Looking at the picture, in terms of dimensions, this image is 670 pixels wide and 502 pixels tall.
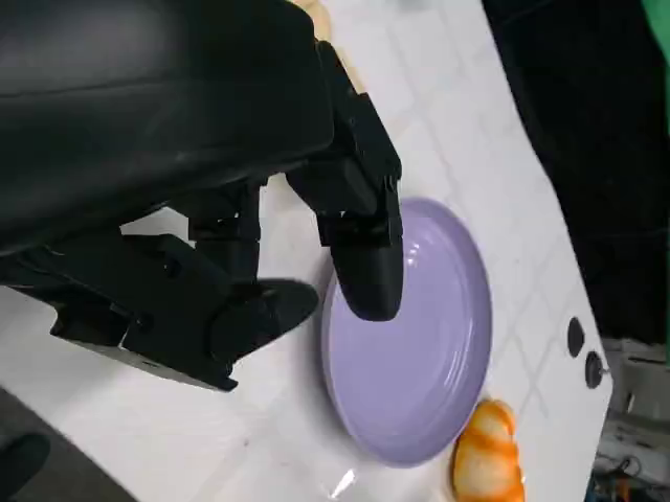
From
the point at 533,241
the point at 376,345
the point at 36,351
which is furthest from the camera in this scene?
the point at 533,241

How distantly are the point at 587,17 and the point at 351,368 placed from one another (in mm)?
732

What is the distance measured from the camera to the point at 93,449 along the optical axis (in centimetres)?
18.7

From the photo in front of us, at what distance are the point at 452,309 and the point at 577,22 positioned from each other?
0.618 meters

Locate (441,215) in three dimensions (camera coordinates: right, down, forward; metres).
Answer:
(0.086, -0.031, 0.352)

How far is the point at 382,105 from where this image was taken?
1.102 ft

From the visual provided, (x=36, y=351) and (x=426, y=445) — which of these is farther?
(x=426, y=445)

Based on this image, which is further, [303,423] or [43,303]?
[303,423]

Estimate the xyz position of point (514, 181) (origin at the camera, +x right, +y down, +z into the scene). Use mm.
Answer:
(209, -86, 494)

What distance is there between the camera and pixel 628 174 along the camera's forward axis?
2.479ft

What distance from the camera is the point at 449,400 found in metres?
0.355

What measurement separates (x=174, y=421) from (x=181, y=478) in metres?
0.030

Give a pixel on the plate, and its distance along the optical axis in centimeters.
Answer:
[419,357], 34.3 centimeters

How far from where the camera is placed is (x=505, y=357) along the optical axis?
0.455 m

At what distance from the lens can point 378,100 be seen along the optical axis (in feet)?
1.090

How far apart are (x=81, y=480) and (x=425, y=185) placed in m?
0.867

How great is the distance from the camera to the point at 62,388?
0.180 metres

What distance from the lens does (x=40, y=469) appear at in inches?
29.10
